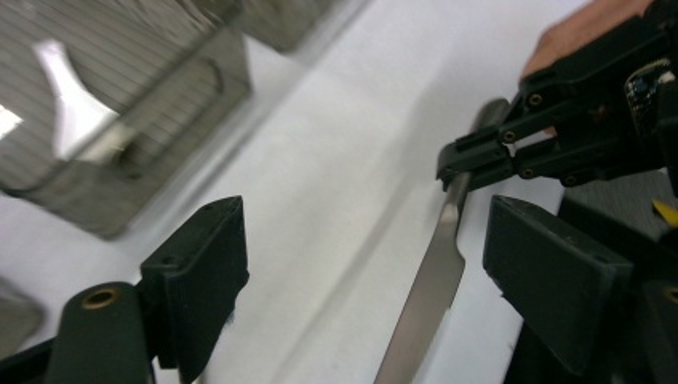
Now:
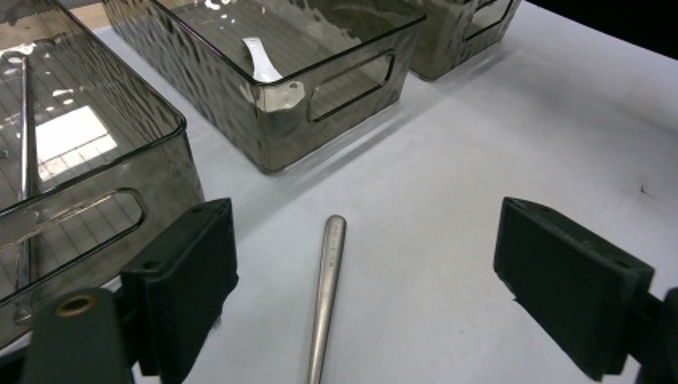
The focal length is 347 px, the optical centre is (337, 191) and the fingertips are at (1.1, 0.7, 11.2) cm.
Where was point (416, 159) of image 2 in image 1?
[278, 169]
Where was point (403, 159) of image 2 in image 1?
[264, 173]
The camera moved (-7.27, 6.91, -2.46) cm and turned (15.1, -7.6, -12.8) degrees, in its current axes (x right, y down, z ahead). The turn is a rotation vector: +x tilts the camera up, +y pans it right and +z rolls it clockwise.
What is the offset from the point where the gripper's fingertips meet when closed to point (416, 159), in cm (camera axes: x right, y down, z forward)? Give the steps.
In image 1: (278, 169)
Lens distortion: small
With the camera's turn undone = (278, 169) rotated by (-15.1, 7.6, 12.8) degrees = (320, 253)
Parallax in x = 320 − 416 = -96 px
Pixels from centre = 320 − 337 = -17 px
Depth = (focal length × move right − pixels from centre × move ahead) ÷ parallax = (347 × (-7.27) − (-17) × (-2.46)) ÷ (-96) = (-2522.69 − 41.82) ÷ (-96) = -2564.51 ÷ (-96) = 26.7 cm
Right of the camera = (x − centre x) × depth ÷ focal length = (416 − 337) × 26.7 ÷ 347 = 6.1 cm
Down from the camera = (y − centre y) × depth ÷ focal length = (159 − 191) × 26.7 ÷ 347 = -2.5 cm
From the fingertips = (right, down, depth) − fingertips = (6.1, -2.5, 26.7) − (1.1, 0.7, 11.2) = (5.0, -3.2, 15.5) cm
Between the fingers? no
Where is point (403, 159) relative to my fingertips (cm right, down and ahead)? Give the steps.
In image 1: (264, 173)
Lens distortion: small
With the camera's turn undone = (264, 173) rotated by (-15.1, 7.6, 12.8) degrees = (306, 254)
Parallax in x = 306 − 403 = -97 px
Pixels from centre = 306 − 337 = -31 px
Depth = (focal length × move right − pixels from centre × move ahead) ÷ parallax = (347 × (-7.27) − (-31) × (-2.46)) ÷ (-97) = (-2522.69 − 76.26) ÷ (-97) = -2598.95 ÷ (-97) = 26.8 cm
Right of the camera = (x − centre x) × depth ÷ focal length = (403 − 337) × 26.8 ÷ 347 = 5.1 cm
Down from the camera = (y − centre y) × depth ÷ focal length = (159 − 191) × 26.8 ÷ 347 = -2.5 cm
From the fingertips = (right, down, depth) − fingertips = (5.1, -2.5, 26.8) − (1.1, 0.7, 11.2) = (4.0, -3.2, 15.6) cm
Between the fingers? no
